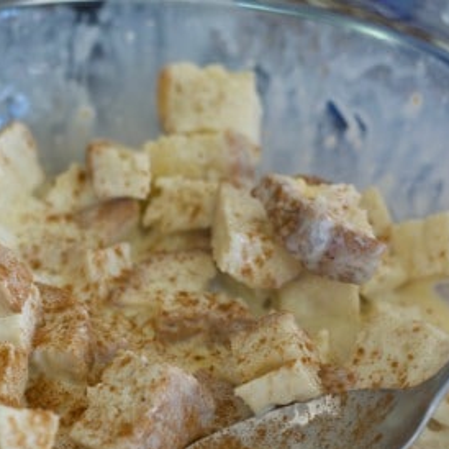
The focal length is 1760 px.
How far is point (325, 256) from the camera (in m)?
0.46
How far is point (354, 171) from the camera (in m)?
0.53
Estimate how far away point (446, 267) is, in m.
0.48
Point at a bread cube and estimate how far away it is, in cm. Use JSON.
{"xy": [143, 412], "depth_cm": 40.9}
